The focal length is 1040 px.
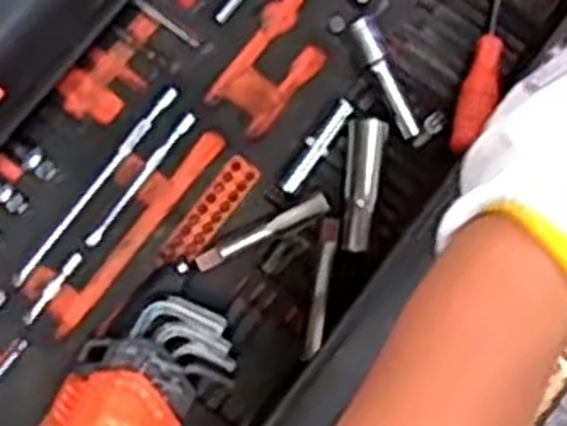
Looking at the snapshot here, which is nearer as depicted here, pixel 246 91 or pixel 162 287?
pixel 162 287

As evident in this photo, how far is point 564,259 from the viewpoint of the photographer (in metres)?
0.316

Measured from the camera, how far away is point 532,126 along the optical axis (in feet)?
1.180

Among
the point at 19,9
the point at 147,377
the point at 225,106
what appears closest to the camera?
the point at 19,9

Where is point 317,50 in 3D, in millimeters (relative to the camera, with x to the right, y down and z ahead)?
(21, -102, 643)

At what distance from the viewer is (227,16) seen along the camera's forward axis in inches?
24.93

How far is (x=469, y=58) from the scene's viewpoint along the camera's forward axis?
0.639 metres

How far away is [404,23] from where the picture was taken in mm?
641

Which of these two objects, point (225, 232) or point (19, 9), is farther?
point (225, 232)

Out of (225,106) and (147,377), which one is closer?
(147,377)

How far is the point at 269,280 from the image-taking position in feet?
1.991

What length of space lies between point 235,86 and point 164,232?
104mm

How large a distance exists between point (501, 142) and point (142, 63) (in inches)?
12.22

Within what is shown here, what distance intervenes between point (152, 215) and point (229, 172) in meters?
0.052

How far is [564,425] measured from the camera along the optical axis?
1.372 metres

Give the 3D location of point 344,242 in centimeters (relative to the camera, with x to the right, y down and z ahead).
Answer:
(3.5, 1.7, 59.5)

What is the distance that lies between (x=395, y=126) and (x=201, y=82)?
120 millimetres

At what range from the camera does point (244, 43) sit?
2.094 ft

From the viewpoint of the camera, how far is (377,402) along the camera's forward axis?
304 millimetres

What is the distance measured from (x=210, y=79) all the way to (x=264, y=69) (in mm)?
40

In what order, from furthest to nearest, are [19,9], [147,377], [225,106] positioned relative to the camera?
[225,106], [147,377], [19,9]

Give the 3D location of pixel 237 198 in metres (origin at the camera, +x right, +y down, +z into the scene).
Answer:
(-0.027, -0.009, 0.612)

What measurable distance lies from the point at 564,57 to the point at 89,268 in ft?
1.076
